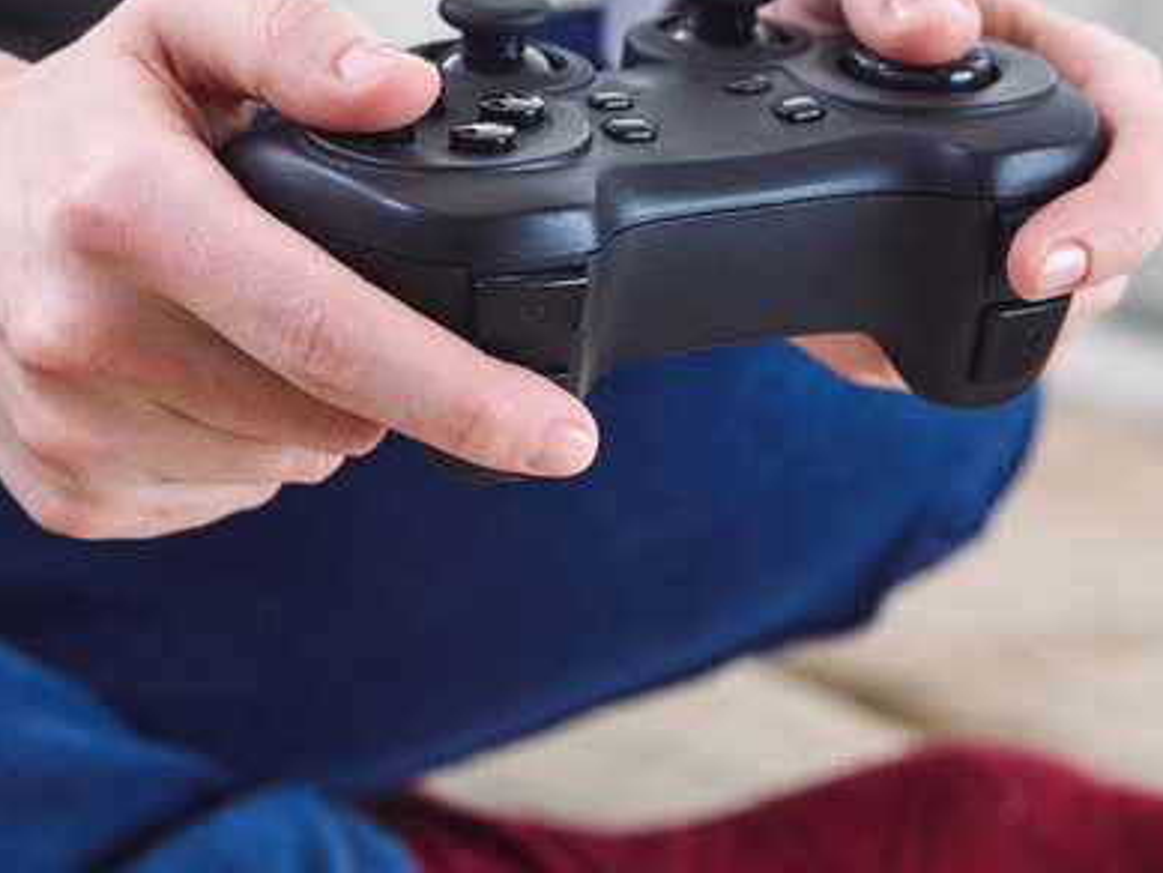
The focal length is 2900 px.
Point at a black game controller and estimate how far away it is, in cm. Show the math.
Position in the image: (701, 189)
Opposite edges: (228, 165), (1077, 183)
Size in pixels = √((1077 - 228)² + (183 - 165)²) = 849 px
True size ≈ 14.4 cm
Depth = focal length × true size / size in pixels = 2900 × 14.4 / 849 = 49.2 cm
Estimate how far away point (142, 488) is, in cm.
49.5
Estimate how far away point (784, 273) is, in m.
0.49
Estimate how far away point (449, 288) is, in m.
0.45
